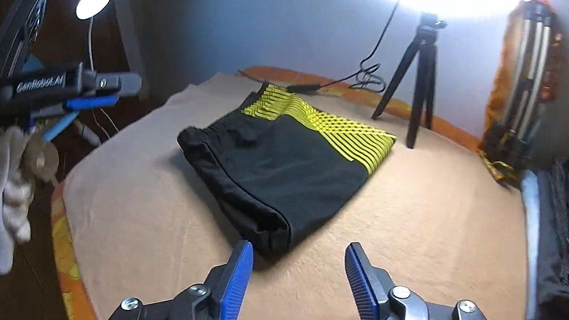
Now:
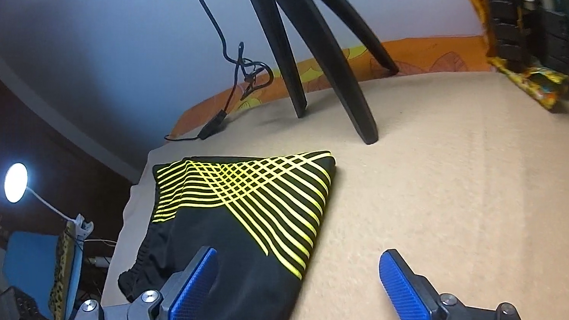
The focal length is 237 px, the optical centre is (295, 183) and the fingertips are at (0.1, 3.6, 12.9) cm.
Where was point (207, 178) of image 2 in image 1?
[308, 112]
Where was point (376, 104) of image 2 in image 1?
[416, 135]
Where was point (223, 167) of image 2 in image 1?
[322, 112]
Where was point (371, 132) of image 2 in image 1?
[412, 143]
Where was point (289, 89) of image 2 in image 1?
[381, 104]
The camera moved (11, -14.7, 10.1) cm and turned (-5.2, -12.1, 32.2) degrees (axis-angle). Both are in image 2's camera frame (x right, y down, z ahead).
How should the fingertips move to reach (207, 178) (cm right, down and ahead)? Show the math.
In image 1: (308, 112)
Lens distortion: small
Without the rotation = (308, 112) rotated by (5.2, 12.1, -32.2) degrees = (309, 78)
Disparity in x = 309 - 207 = 102 px
Pixels from centre = 309 - 295 = 14 px
Depth = (focal length · move right - pixels from centre · move ahead) / disparity = (237 · 11 - 14 · 10.1) / 102 = (2607 - 141.4) / 102 = 2465.6 / 102 = 24.2 cm
Right of the camera ≈ -9.4 cm
Down from the camera ≈ -0.5 cm
From the fingertips = (right, down, depth) - fingertips = (-9.4, -0.5, 24.2) - (0.1, 3.6, 12.9) = (-9.5, -4.1, 11.3) cm
Between the fingers? no
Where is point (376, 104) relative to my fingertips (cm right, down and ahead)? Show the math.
In image 1: (416, 135)
Lens distortion: too large to triangulate
Depth ≈ 18.6 cm
Right of the camera ≈ 6.8 cm
Down from the camera ≈ -6.8 cm
From the fingertips = (right, down, depth) - fingertips = (6.8, -6.8, 18.6) - (0.1, 3.6, 12.9) = (6.7, -10.4, 5.7) cm
Between the fingers? no
